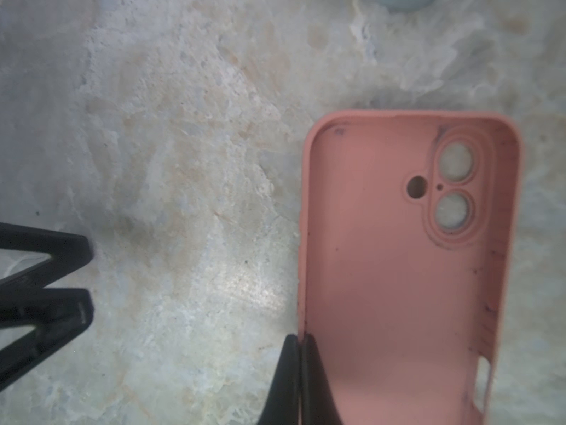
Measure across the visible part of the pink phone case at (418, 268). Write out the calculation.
Actual span ≈ 7.9 cm
Edges: (299, 265), (507, 271)
Apparent span = √((507 − 299)² + (271 − 265)²) = 208 px
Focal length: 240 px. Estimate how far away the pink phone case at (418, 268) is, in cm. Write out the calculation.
Depth = focal length × actual span ÷ apparent span = 240 × 7.9 ÷ 208 = 9.1 cm
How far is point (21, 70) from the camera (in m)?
0.125
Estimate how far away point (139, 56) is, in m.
0.112
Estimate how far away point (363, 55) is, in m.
0.094
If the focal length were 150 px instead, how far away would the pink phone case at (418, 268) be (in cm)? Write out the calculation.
Depth = focal length × actual span ÷ apparent span = 150 × 7.9 ÷ 208 = 5.7 cm
